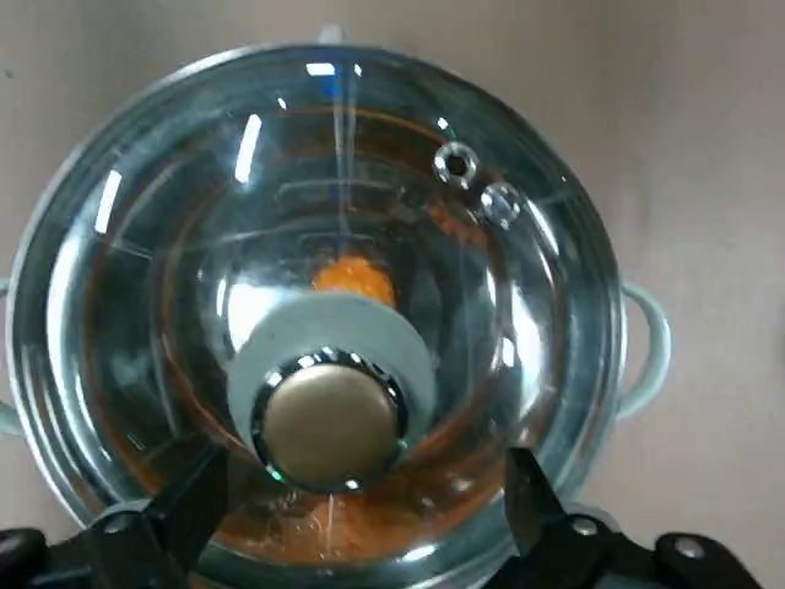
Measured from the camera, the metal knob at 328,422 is 12.4 cm away.
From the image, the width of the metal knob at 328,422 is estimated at 3.8 cm.
